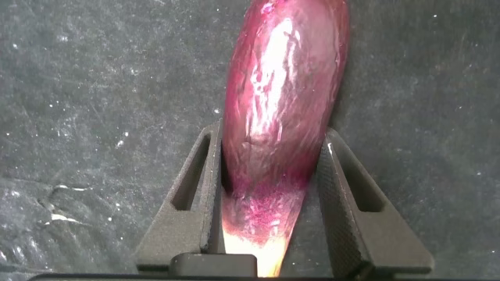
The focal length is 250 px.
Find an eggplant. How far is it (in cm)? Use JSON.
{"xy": [287, 63], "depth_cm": 8.9}
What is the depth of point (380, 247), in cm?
6.9
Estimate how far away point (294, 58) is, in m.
0.09
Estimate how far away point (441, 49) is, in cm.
12.1
